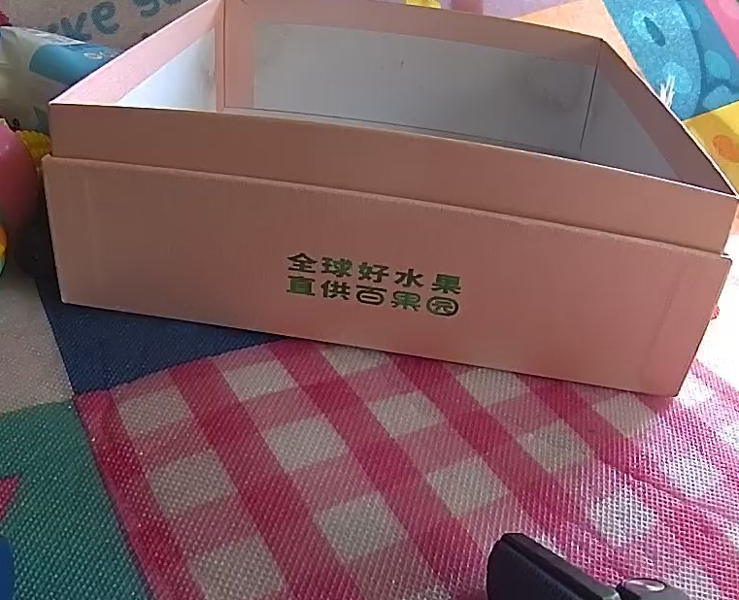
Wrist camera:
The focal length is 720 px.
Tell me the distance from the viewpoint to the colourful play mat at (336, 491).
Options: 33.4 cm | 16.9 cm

16.9 cm

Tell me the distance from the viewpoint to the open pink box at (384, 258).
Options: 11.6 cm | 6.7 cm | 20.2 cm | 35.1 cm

20.2 cm

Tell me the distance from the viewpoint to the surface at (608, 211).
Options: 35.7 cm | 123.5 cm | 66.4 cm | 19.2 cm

19.2 cm

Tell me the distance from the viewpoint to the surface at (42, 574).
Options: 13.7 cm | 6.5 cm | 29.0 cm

13.7 cm

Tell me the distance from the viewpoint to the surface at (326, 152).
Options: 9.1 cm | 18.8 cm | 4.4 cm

18.8 cm

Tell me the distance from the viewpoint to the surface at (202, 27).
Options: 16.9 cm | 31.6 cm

31.6 cm

